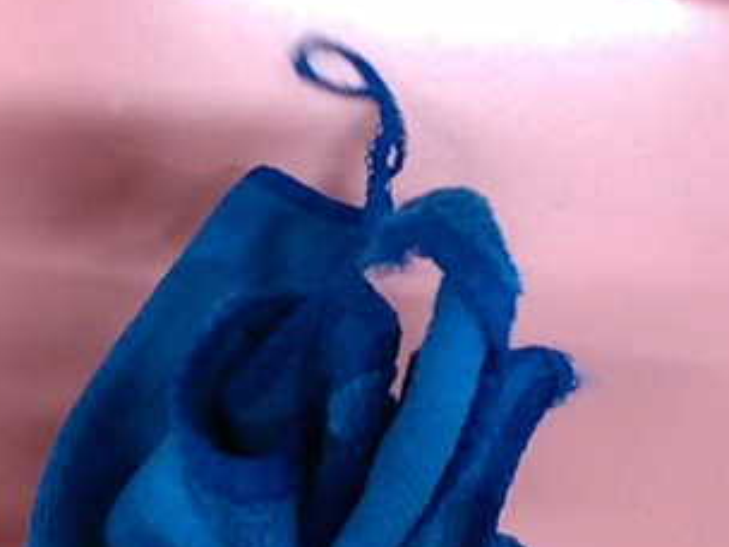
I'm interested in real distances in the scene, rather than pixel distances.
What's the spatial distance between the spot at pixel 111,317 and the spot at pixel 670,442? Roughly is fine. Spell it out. fifteen centimetres
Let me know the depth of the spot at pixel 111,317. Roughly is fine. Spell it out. twenty-four centimetres
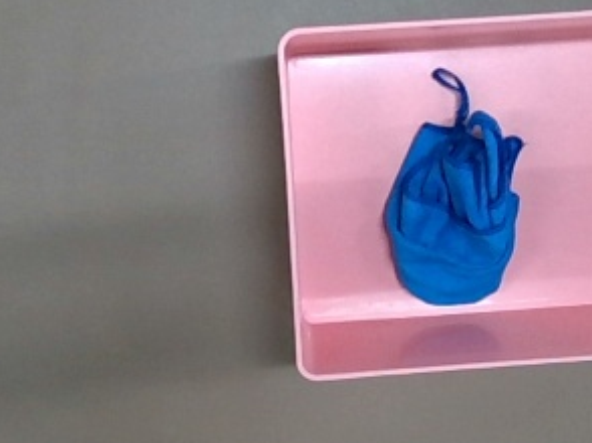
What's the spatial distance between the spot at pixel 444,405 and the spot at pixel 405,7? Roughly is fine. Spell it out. thirty-three centimetres
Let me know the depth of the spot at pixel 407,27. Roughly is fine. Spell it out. fifty-three centimetres
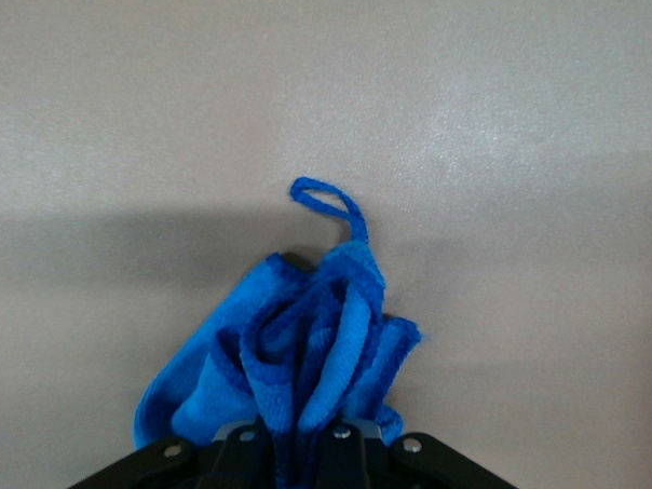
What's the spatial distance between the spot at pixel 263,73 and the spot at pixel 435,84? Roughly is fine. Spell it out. six centimetres
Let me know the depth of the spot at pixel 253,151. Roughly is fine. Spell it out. fifteen centimetres
